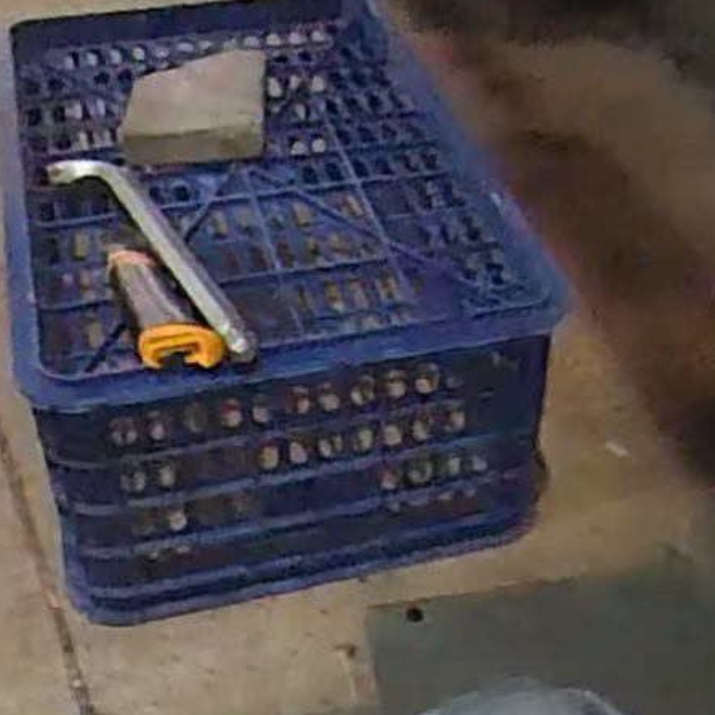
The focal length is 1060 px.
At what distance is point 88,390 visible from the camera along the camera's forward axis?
1.860 feet

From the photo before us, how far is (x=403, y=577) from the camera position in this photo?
70.8 centimetres

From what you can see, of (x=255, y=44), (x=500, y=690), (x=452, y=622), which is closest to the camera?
(x=500, y=690)

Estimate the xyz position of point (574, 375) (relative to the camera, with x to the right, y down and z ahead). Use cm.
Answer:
(17.3, 1.5, 84.5)

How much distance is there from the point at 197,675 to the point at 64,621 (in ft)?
0.32

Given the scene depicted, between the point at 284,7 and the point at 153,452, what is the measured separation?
425 mm

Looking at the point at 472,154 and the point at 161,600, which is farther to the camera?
the point at 472,154

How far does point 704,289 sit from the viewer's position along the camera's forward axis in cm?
89.1

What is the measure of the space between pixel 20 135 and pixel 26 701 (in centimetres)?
39.5

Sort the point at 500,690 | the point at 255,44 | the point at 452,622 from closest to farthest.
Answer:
the point at 500,690
the point at 452,622
the point at 255,44

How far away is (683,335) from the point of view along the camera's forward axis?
2.803 feet

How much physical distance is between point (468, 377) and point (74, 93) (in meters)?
0.42

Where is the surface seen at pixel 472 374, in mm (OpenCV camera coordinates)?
(67, 10, 619)

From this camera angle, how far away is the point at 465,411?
638 mm

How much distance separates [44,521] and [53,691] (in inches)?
5.13

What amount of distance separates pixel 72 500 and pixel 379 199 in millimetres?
275

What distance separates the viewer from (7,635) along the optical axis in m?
0.68

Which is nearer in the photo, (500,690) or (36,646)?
(500,690)

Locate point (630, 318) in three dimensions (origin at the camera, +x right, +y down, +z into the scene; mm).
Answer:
(225, -32, 874)

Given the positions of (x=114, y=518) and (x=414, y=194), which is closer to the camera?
(x=114, y=518)

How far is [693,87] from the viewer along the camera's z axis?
1.05 metres

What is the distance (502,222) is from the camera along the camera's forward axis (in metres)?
0.67

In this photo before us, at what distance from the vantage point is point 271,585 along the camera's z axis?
698 mm
